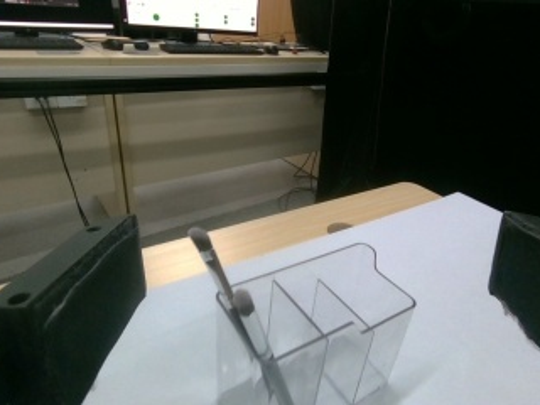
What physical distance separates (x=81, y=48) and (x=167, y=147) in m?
0.45

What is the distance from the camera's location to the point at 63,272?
0.07 meters

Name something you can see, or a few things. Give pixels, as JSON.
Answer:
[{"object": "organizer", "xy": [328, 329]}]

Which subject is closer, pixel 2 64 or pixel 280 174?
pixel 2 64

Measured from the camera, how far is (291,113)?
1772 mm

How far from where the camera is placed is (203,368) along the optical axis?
0.959 ft

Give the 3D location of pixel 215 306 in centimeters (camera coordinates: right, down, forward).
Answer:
(-5.2, 9.9, 35.2)

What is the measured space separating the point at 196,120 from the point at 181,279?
1.19 m

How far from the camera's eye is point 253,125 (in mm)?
1681

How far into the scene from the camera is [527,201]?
3.304 ft

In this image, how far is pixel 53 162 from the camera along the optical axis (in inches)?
49.42

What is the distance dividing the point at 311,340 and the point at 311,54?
1.72 m

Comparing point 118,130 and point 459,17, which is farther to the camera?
point 118,130

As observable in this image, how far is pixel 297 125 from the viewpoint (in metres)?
1.84

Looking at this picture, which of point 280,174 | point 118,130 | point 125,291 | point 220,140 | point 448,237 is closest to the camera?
point 125,291

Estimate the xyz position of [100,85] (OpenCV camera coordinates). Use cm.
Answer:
(-41.3, -28.6, 90.1)

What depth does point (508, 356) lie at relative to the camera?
320 mm

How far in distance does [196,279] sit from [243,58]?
127.7cm
